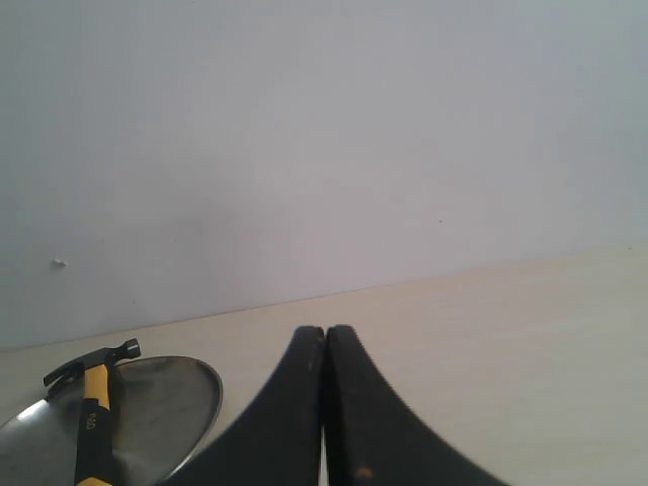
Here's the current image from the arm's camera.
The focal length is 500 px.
Along the optical axis, what's the offset from the hammer at (x=93, y=425) to point (x=613, y=69)?
148 millimeters
Is point (x=273, y=343) or is point (x=534, y=348) the farther one from the camera?
point (x=273, y=343)
Point (x=184, y=412) — depth?
528 millimeters
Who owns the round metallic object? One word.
Unknown
point (x=293, y=292) further from lens than the spot at (x=162, y=405)
yes
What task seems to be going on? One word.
Unclear
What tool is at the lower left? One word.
Hammer
